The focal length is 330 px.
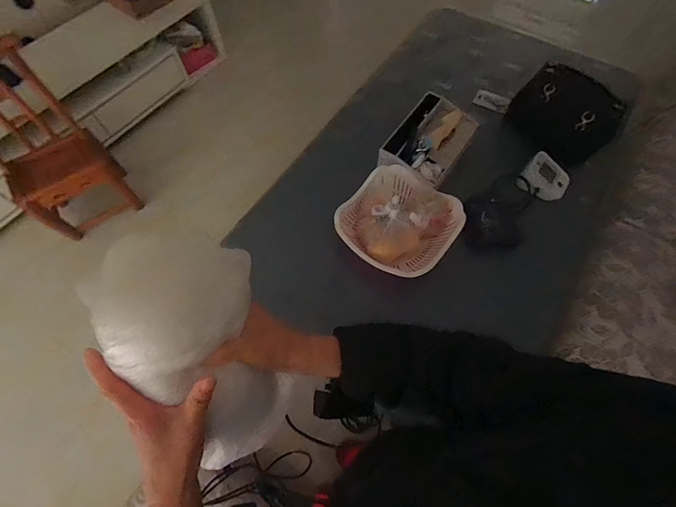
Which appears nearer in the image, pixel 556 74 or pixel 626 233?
pixel 556 74

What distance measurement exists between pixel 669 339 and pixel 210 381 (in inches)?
51.57

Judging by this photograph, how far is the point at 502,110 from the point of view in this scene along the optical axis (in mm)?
998

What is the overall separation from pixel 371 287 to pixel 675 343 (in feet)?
3.02

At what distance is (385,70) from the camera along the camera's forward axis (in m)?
1.19

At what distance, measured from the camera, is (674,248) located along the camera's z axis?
3.696ft

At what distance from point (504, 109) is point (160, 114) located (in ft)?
6.12

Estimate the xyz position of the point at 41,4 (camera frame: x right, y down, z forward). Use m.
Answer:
(-1.481, -1.244, 1.647)

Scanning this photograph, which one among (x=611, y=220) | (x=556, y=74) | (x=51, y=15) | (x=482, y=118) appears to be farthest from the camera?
(x=51, y=15)

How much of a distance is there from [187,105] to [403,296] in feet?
5.85

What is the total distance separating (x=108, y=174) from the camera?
5.046 feet

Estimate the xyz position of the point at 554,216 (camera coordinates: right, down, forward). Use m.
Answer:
(0.610, -0.104, 0.928)

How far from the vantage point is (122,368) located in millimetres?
300

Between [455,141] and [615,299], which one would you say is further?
[615,299]

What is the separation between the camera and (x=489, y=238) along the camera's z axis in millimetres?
813

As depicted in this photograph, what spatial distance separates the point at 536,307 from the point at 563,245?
29.3 cm

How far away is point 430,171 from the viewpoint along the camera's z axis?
2.703 ft

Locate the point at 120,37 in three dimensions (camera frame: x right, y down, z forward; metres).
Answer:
(-1.119, -1.111, 1.694)

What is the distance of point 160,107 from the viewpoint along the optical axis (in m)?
1.93

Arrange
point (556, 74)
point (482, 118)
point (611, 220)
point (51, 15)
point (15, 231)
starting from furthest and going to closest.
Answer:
1. point (51, 15)
2. point (15, 231)
3. point (611, 220)
4. point (482, 118)
5. point (556, 74)

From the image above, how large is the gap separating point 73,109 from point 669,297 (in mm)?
2640

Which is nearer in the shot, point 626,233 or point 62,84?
point 626,233

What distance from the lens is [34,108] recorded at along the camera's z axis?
1.38 m
